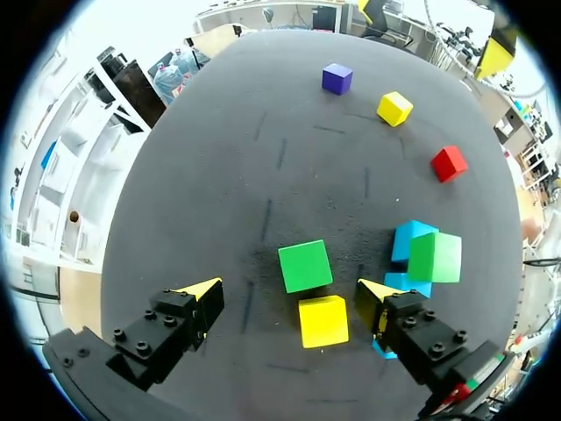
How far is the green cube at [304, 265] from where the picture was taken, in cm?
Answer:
11.3 cm.
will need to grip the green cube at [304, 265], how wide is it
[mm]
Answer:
31 mm.
